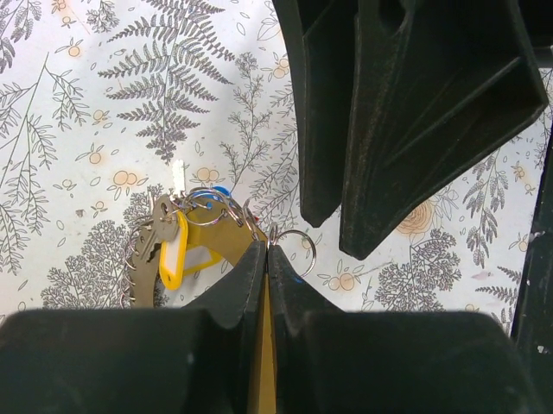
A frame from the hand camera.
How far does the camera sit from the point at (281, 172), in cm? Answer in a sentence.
The point at (281, 172) appears at a camera distance of 26.3 cm.
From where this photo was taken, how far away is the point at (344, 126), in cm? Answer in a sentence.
The camera is separated from the point at (344, 126) by 13.9 cm.
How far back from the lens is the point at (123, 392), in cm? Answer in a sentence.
The distance between the lens and the point at (123, 392) is 2.9 cm.
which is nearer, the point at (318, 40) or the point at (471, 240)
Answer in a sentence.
Of the point at (318, 40) and the point at (471, 240), the lower depth value goes to the point at (318, 40).
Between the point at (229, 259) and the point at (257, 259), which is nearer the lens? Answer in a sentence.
Checking the point at (257, 259) against the point at (229, 259), the one with less depth is the point at (257, 259).
